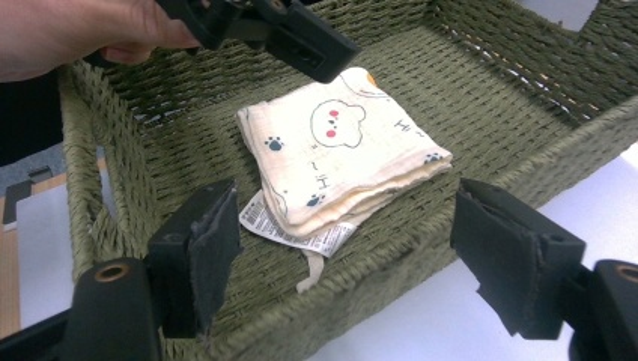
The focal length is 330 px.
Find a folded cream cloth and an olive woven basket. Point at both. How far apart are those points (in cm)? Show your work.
Folded cream cloth: at (342, 161), depth ≈ 26.5 cm
Olive woven basket: at (482, 83), depth ≈ 34.2 cm
Difference across the image ≈ 17.6 cm
Depth difference = 34.2 − 26.5 = 7.7 cm
Straight-line distance = √(difference across the image² + depth difference²) = √(17.6² + 7.7²) = 19.2 cm
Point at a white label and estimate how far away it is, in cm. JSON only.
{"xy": [261, 220], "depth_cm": 24.3}
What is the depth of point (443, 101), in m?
0.329
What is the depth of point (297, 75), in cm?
36.2
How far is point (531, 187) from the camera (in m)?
0.169
